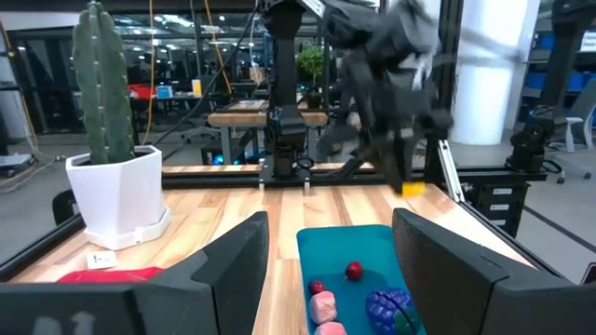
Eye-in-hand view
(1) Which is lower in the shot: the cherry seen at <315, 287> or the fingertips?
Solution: the cherry seen at <315, 287>
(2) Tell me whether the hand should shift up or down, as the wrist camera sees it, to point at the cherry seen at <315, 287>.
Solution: down
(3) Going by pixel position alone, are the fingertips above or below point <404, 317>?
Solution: above
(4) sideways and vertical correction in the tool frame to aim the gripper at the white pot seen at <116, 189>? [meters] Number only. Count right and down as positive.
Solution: -0.29, 0.13
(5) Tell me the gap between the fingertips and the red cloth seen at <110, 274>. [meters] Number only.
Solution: 0.43
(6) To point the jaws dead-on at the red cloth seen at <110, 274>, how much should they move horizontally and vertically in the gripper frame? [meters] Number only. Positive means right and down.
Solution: -0.27, 0.22
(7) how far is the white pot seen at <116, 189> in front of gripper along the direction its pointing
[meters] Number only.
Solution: 0.32
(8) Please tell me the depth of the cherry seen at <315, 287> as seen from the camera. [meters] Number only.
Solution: 0.36
